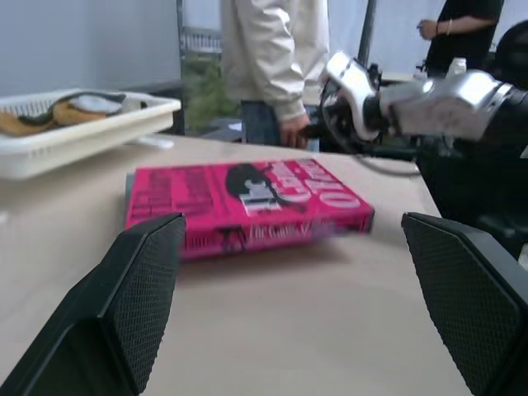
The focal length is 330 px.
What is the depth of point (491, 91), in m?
0.308
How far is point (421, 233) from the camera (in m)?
0.092
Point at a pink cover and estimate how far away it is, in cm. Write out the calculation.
Location: (239, 206)
Endpoints: (127, 216), (364, 201)
Apparent size = sqrt((364 - 127)^2 + (216 - 201)^2) = 237 px
Actual size: about 22.6 cm
Distance = focal length * actual size / apparent size = 330 * 22.6 / 237 = 31.5 cm
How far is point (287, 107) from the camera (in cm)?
85.3
